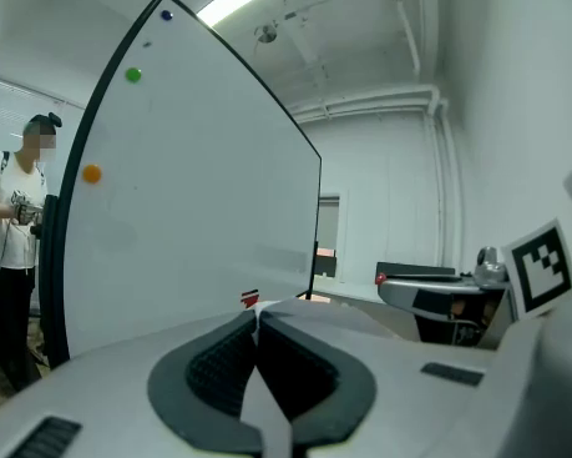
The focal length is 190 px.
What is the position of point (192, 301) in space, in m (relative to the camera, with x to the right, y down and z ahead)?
(-0.223, 0.181, 0.408)

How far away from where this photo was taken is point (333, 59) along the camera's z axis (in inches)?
81.82

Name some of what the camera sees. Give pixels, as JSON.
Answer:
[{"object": "paper", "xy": [272, 436]}]

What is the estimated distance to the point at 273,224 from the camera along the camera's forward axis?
72.6 centimetres

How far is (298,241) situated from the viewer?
0.961 m

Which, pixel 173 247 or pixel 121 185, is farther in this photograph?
pixel 173 247

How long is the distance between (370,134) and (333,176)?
75.5 cm

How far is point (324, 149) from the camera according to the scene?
2.434 m

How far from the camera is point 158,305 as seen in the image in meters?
0.329

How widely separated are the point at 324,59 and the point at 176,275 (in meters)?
3.106

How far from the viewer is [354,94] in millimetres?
1989

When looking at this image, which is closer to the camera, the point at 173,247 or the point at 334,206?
the point at 173,247

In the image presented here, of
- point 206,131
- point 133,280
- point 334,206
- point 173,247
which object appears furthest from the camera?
point 334,206

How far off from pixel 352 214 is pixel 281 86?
89.50 inches

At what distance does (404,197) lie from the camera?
198.5 cm

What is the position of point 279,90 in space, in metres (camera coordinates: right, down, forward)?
(-0.031, -2.232, 2.622)

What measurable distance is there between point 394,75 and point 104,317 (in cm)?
340.7

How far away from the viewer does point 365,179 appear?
217.7 cm
